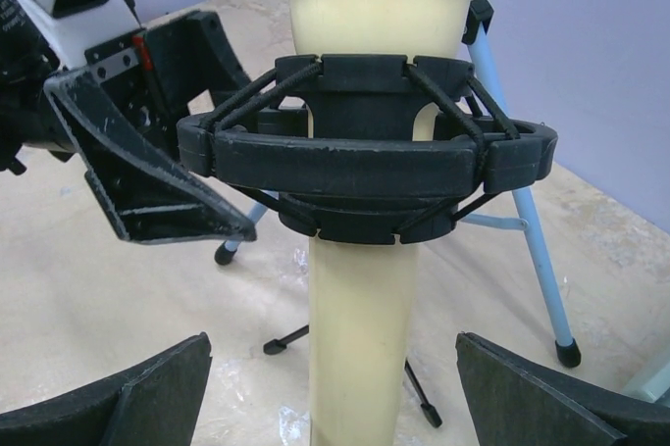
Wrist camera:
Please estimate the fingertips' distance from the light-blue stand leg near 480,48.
approximately 9.4 inches
